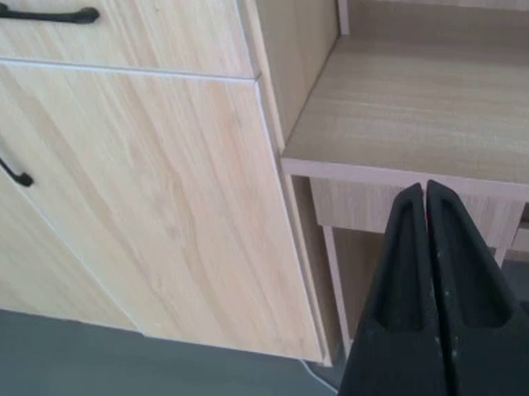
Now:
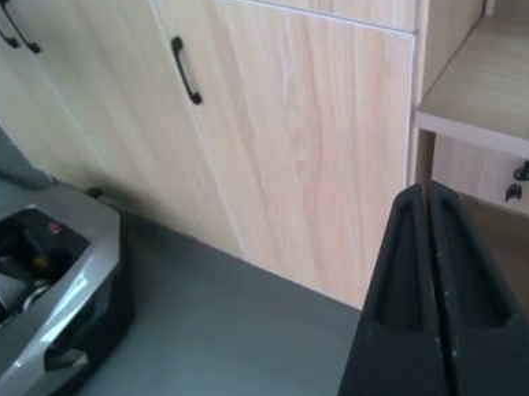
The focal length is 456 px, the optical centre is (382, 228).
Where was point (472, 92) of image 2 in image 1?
[338, 124]
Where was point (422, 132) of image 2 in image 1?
[295, 177]
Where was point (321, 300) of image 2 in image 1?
[238, 356]
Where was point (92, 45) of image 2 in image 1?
out of view
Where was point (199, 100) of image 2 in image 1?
[30, 181]
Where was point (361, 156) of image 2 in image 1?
[235, 212]
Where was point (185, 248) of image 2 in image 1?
[69, 334]
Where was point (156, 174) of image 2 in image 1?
[7, 265]
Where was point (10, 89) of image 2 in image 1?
out of view
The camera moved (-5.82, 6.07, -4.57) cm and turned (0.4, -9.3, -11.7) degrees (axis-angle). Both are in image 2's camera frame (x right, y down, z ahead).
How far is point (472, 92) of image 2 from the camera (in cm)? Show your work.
In image 1: (338, 124)
Lens distortion: small
Corrected for the turn = (338, 124) rotated by (-0.4, 9.3, 11.7) degrees = (433, 128)
Disparity in x = 433 - 472 = -39 px
Pixels from centre = 433 - 382 = 51 px
Depth = (focal length * move right - pixels from centre * move ahead) / disparity = (456 * (-5.82) - 51 * (-4.57)) / (-39) = (-2653.92 - (-233.07)) / (-39) = -2420.85 / (-39) = 62.1 cm
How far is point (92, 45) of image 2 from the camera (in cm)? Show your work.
In image 1: out of view, so can't triangulate
Depth by eye ~ 75.6 cm
